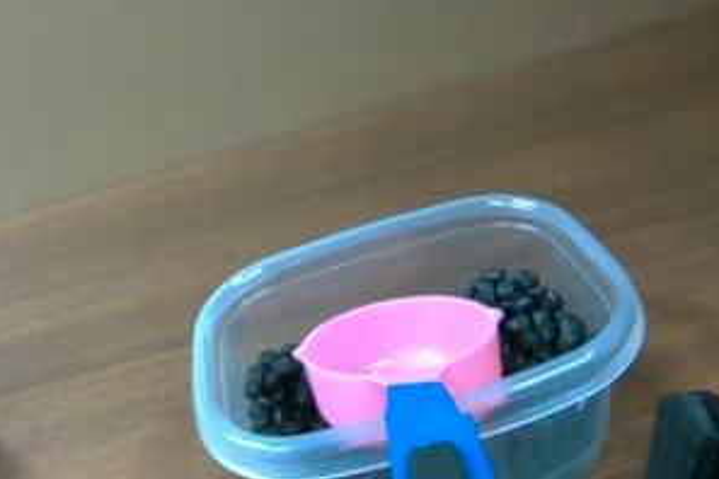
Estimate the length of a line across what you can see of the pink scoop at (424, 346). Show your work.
Actual size ~ 7.3 cm
Edge pixels: (310, 379), (496, 326)
Apparent size = sqrt((496 - 310)**2 + (379 - 326)**2) = 193 px
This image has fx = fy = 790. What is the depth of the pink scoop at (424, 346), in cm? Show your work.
Depth = focal length * actual size / apparent size = 790 * 7.3 / 193 = 29.9 cm
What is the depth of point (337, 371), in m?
0.31
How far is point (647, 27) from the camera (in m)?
0.65
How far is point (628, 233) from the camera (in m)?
0.42
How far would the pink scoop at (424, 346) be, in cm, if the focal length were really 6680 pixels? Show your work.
Depth = focal length * actual size / apparent size = 6680 * 7.3 / 193 = 252.7 cm
